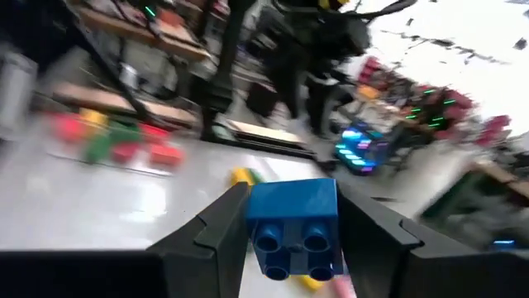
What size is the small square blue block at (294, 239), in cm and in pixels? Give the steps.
Real span ~ 3.3 cm
Edge pixels: (289, 181), (297, 274)
Apparent span = sqrt((297 - 289)**2 + (274 - 181)**2) = 93 px
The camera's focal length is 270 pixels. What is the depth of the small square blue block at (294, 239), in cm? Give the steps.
Depth = focal length * real span / apparent span = 270 * 3.3 / 93 = 9.6 cm
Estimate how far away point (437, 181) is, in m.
3.332
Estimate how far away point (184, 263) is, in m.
0.043
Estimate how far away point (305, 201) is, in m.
0.092
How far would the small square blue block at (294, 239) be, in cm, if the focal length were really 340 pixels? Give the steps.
Depth = focal length * real span / apparent span = 340 * 3.3 / 93 = 12.1 cm
